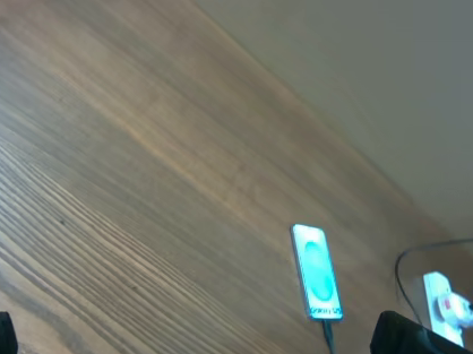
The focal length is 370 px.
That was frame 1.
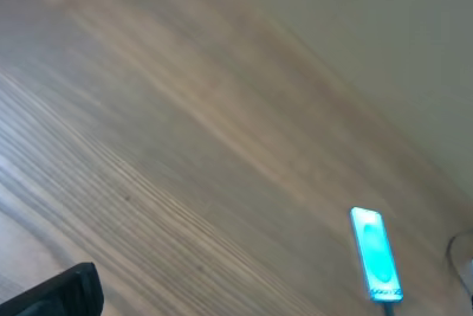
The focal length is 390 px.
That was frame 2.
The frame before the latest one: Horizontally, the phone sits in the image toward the right.
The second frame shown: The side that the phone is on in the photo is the right.
